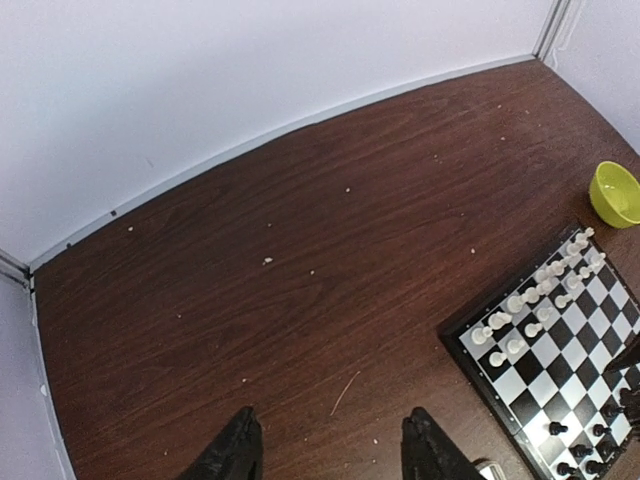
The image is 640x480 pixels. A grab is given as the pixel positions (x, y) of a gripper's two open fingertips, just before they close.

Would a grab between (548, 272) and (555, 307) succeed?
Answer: No

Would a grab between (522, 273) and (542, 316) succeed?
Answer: Yes

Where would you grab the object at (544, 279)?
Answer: [[525, 282], [539, 307]]

